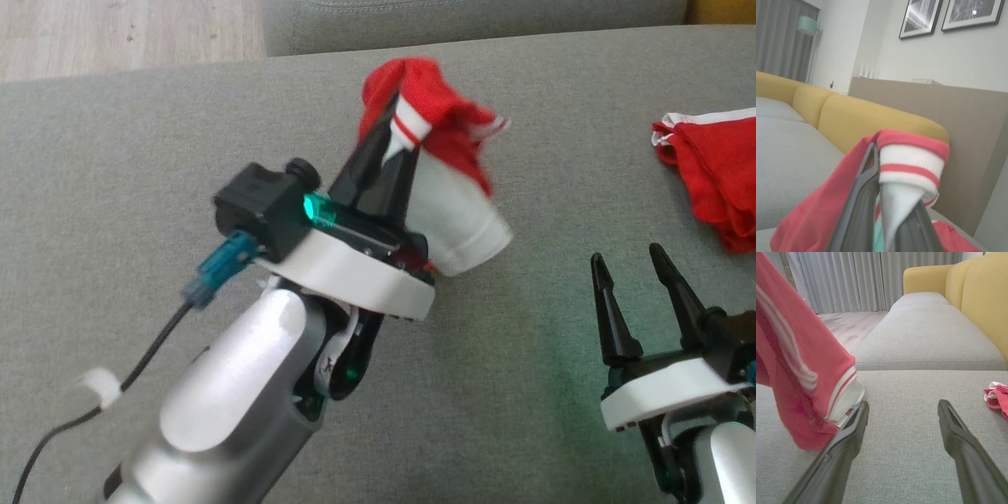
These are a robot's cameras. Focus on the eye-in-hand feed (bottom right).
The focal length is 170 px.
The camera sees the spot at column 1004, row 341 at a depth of 23.8 in.
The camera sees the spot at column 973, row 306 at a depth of 40.6 in.
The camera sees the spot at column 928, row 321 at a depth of 33.3 in.
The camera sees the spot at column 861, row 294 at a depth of 143.1 in.
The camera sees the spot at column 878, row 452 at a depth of 8.3 in.
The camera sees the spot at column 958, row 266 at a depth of 65.2 in.
